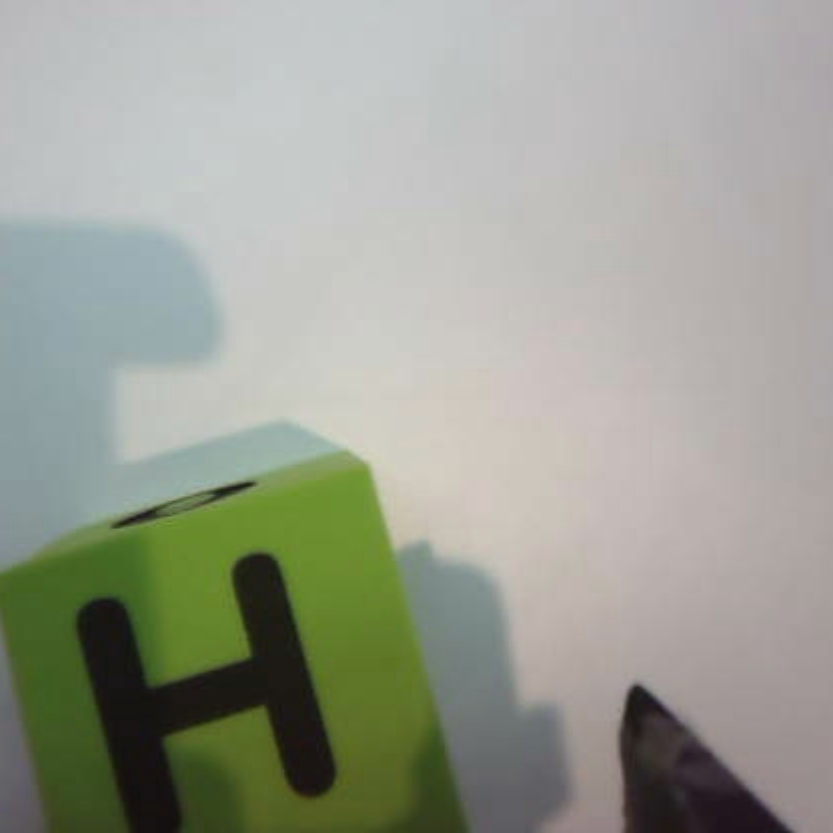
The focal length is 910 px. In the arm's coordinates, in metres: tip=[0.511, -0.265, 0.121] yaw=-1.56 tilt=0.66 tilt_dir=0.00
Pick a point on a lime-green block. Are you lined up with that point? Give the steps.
Lime-green block: at (227, 669)
Going straight down, the gripper lands at: (273, 679)
Error right in the image ≈ -0.006 m
Error up in the image ≈ 0.001 m
Image right, in the arm's axes = (cos(yaw), sin(yaw)) = (cos(-1.56), sin(-1.56)) = (0.011, -1.000)
Image up, in the arm's axes = (-sin(yaw), cos(yaw)) = (1.000, 0.011)
Move = error right × image right + error up × image up = -0.006 × (0.011, -1.000) + 0.001 × (1.000, 0.011) = (0.001, 0.006) m
New position = tip + move = (0.511, -0.265) + (0.001, 0.006) = (0.512, -0.259) m
Length of the move = √(0.001² + 0.006²) = 0.006 m
Lined up (within 0.02 m)? 0.006 < 0.02, so yes
